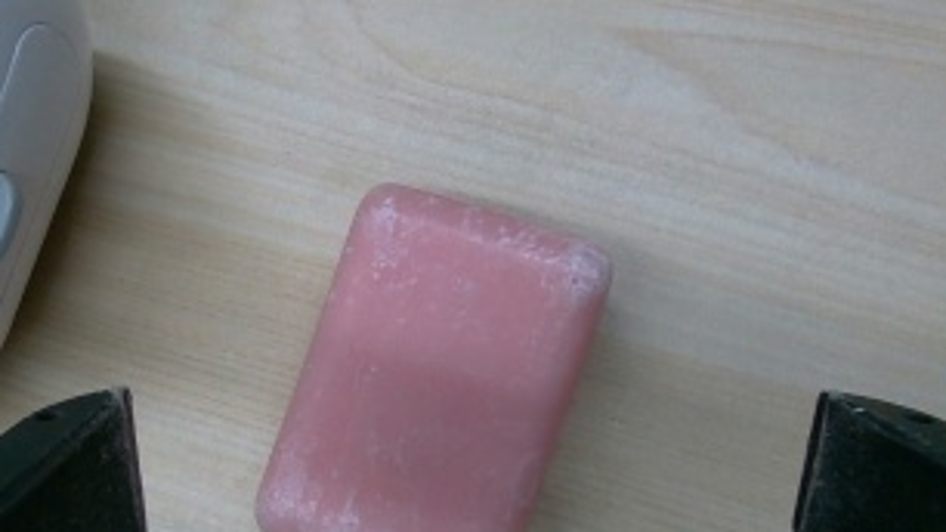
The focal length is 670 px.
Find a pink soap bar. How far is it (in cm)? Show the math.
Location: (465, 301)
Opposite edges: (310, 353), (555, 439)
Apparent size = √((555 - 310)² + (439 - 353)²) = 260 px
Actual size ≈ 5.0 cm
Depth = focal length · actual size / apparent size = 670 · 5.0 / 260 = 12.9 cm
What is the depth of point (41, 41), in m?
0.13
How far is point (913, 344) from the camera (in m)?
0.14
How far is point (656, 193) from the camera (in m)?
0.15
